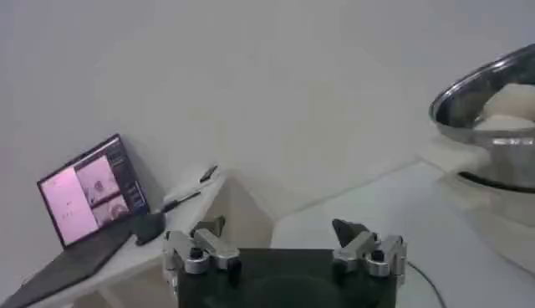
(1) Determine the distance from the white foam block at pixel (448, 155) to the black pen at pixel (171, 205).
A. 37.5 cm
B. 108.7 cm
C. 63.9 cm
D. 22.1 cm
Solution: C.
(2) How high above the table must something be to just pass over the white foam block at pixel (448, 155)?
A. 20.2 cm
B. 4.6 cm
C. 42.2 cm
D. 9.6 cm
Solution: A.
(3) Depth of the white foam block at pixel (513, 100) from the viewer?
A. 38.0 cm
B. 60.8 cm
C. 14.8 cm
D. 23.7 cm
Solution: A.
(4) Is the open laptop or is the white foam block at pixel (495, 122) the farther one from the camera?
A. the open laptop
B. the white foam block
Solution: A.
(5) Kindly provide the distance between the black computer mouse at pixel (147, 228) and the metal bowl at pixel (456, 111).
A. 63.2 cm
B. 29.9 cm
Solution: A.
